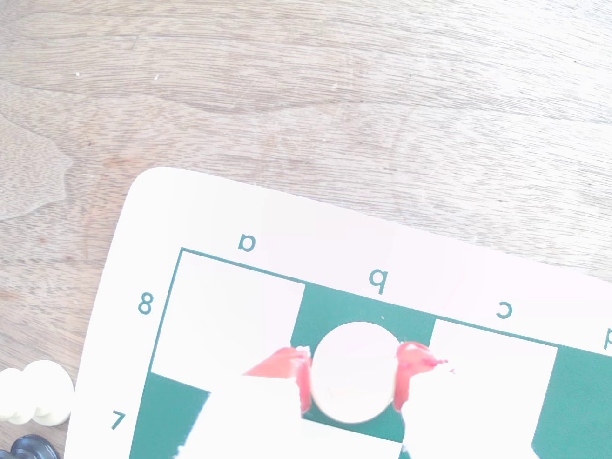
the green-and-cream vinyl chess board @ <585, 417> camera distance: 15 cm.
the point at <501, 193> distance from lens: 16 cm.
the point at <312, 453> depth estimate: 15 cm.
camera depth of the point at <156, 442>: 15 cm.
